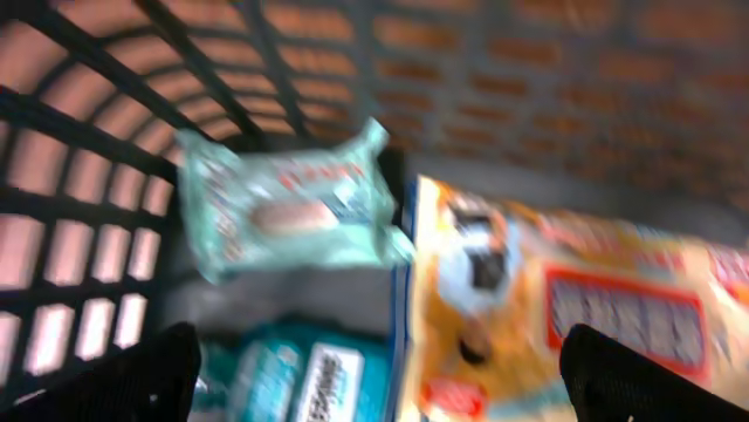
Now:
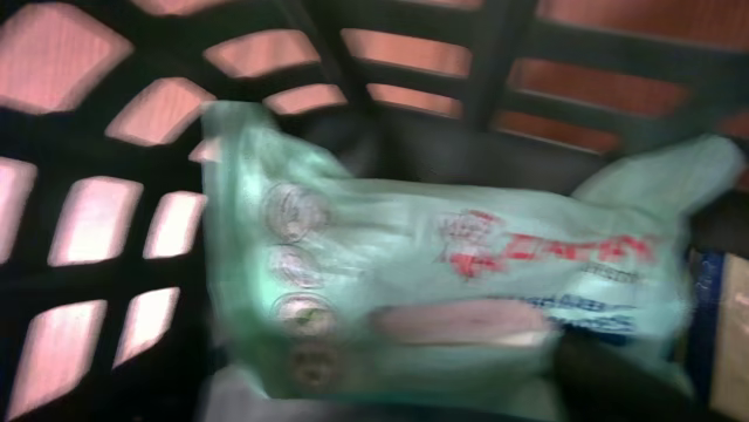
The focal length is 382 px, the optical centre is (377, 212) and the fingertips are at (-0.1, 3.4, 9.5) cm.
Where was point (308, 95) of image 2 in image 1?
[221, 129]
